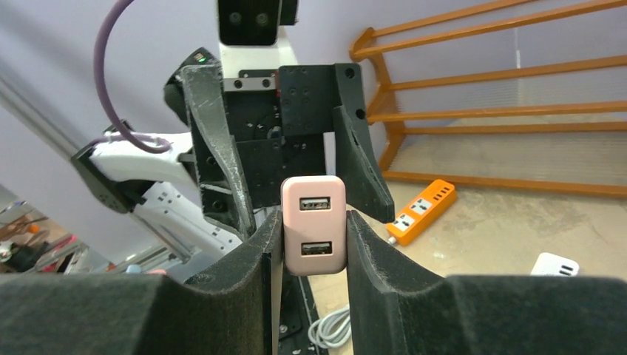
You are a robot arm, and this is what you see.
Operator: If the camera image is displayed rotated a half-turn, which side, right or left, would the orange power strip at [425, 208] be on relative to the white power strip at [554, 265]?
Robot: right
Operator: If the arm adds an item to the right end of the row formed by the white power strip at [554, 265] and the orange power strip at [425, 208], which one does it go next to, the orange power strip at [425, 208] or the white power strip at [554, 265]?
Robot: the white power strip
